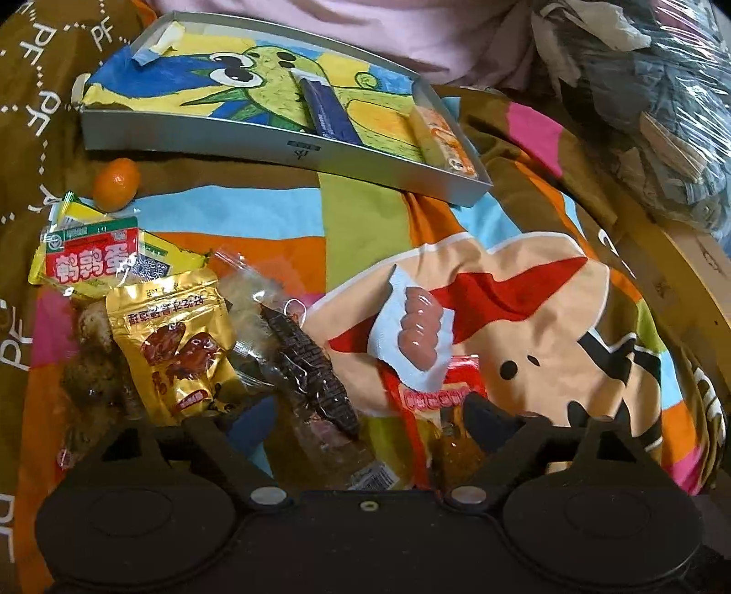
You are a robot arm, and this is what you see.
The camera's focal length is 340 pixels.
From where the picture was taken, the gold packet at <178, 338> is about 14.4 cm away.
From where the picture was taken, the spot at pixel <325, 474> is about 15.2 cm away.
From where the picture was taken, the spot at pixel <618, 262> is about 37.0 cm away.
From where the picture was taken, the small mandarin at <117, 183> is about 15.9 cm away.
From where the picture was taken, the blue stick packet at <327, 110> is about 26.5 cm away.
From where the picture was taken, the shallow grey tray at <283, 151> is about 21.3 cm away.
